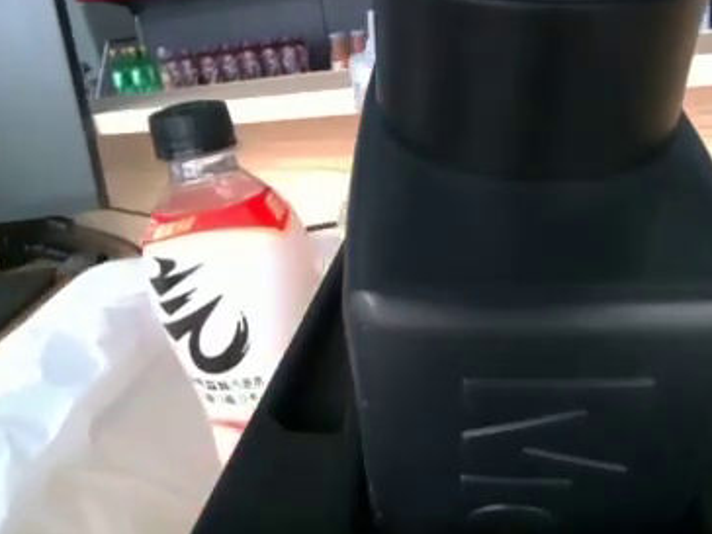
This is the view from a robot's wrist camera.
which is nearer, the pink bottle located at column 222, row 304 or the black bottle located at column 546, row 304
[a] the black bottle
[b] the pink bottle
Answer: a
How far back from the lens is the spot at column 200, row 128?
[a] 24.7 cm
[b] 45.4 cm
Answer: a
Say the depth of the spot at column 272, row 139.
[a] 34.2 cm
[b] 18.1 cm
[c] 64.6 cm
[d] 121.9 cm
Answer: c
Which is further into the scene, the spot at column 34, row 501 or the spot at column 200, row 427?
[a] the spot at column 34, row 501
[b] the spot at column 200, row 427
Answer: b
